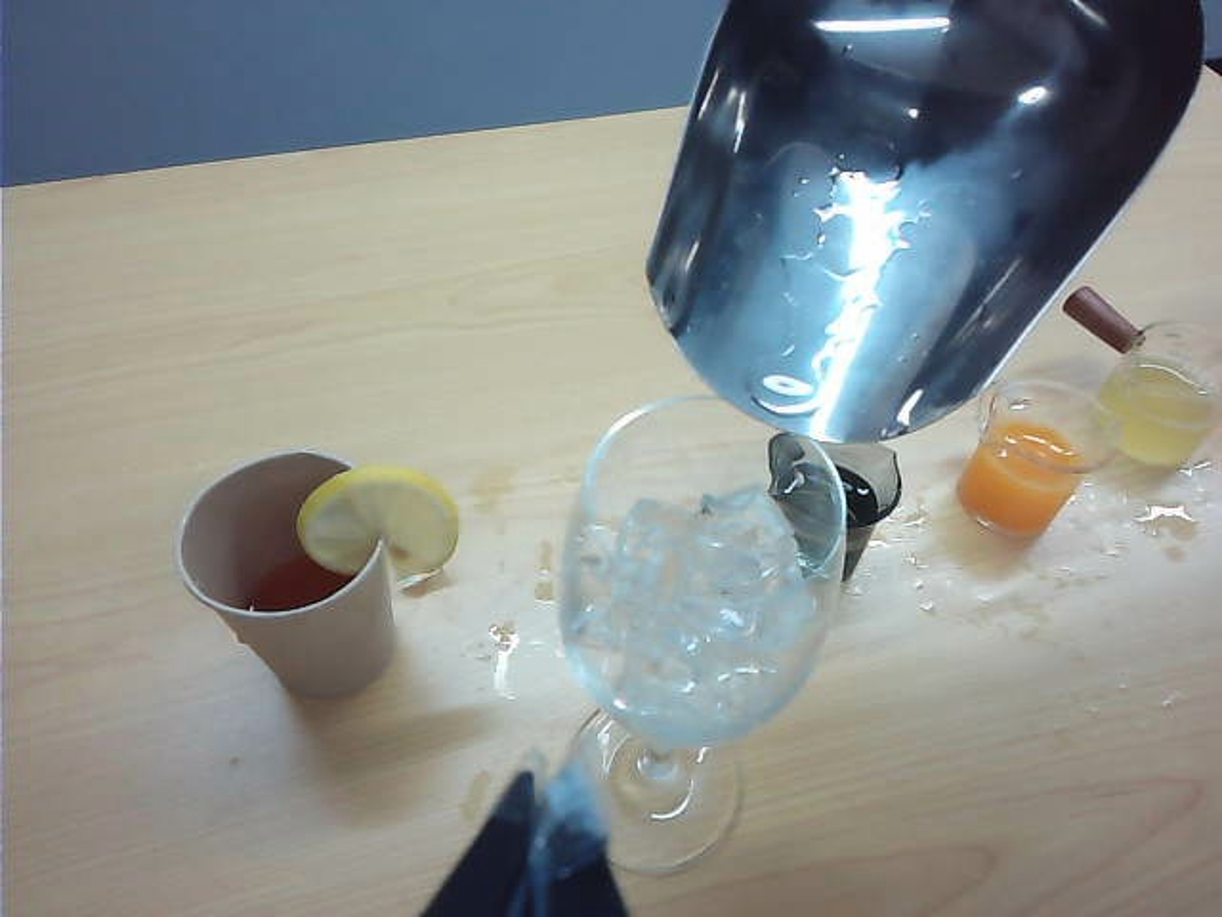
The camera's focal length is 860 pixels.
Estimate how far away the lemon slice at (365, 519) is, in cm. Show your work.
Physical span ≈ 5.8 cm
Edge pixels: (299, 513), (459, 528)
Span in the image = sqrt((459 - 299)^2 + (528 - 513)^2) = 161 px
Depth = focal length * physical span / span in the image = 860 * 5.8 / 161 = 31.0 cm
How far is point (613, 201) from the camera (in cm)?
62.7
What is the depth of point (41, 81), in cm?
56.4
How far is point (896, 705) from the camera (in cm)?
39.2
